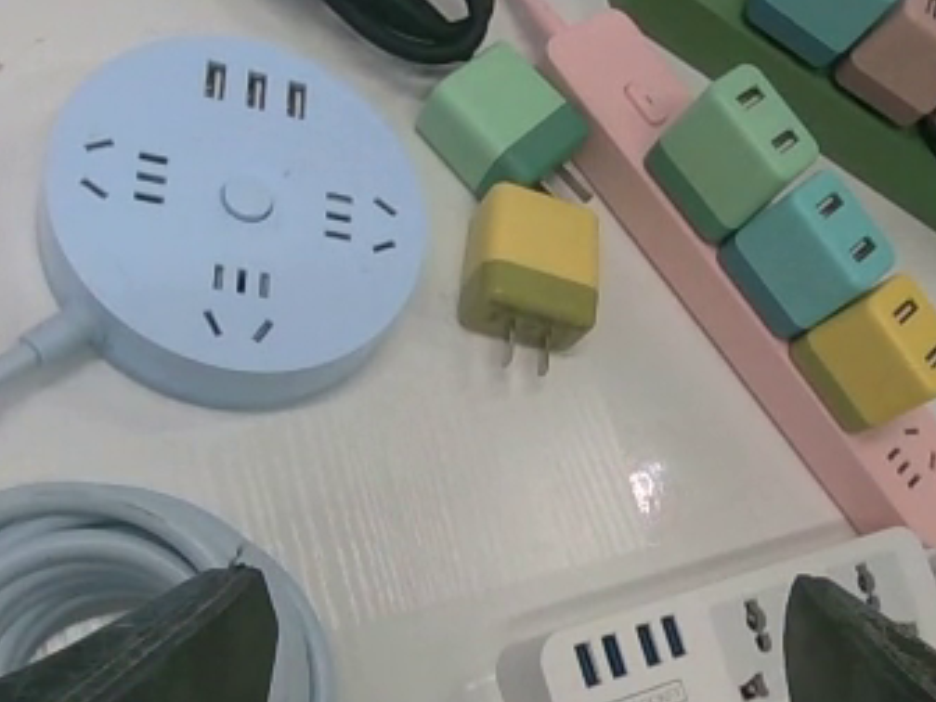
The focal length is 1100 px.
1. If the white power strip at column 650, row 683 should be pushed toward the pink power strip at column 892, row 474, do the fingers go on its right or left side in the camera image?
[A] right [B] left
B
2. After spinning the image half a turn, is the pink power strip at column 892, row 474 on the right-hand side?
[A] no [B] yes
A
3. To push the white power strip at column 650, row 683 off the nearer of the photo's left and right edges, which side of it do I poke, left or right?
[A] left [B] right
A
